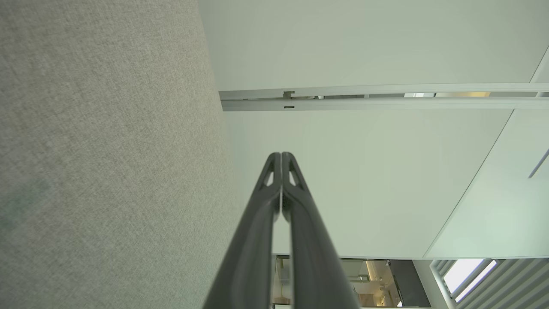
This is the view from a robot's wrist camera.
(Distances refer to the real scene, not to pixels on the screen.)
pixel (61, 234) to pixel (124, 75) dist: 12.5 cm
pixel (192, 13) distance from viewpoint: 28.8 cm
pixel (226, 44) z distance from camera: 60.4 cm
